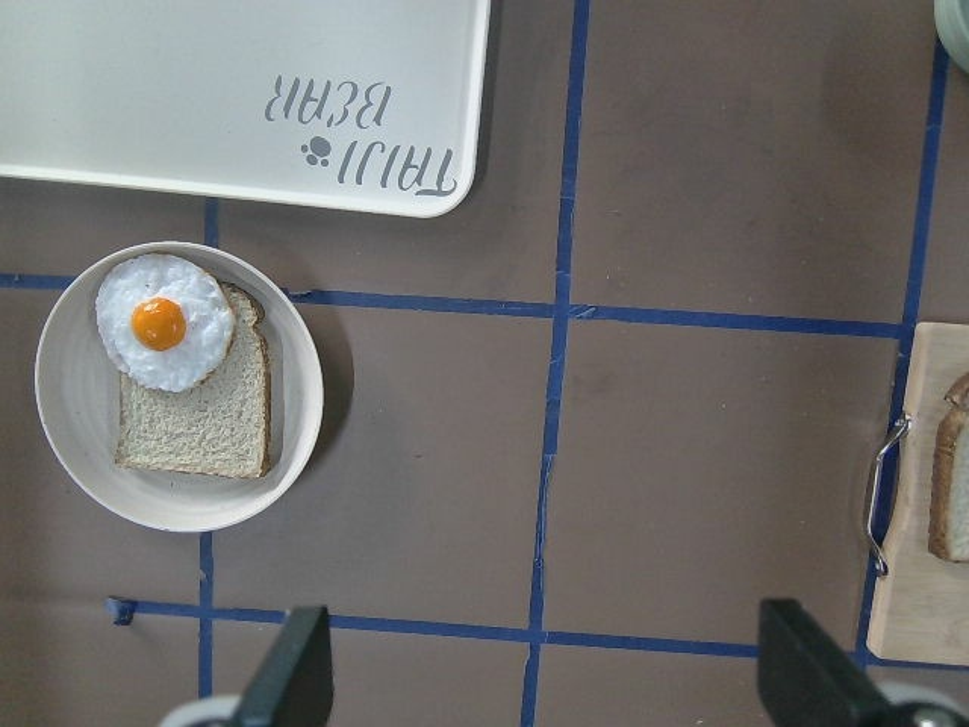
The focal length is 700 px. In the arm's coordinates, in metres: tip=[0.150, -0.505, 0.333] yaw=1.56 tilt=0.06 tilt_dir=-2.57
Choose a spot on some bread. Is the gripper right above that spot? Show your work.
Bread: pixel (947, 453)
Spot straight below the gripper: (521, 415)
Gap right in the picture ≈ 0.280 m
Gap up in the picture ≈ -0.026 m
Picture right, in the arm's axes = (cos(yaw), sin(yaw)) = (cos(1.56), sin(1.56)) = (0.011, 1.000)
Picture up, in the arm's axes = (-sin(yaw), cos(yaw)) = (-1.000, 0.011)
Move = gap right × picture right + gap up × picture up = 0.280 × (0.011, 1.000) + (-0.026) × (-1.000, 0.011) = (0.029, 0.280) m
New position = tip + move = (0.150, -0.505) + (0.029, 0.280) = (0.179, -0.225) m
Length of the move = √(0.029² + 0.280²) = 0.281 m
Lined up (within 0.02 m)? 0.281 ≥ 0.02, so no
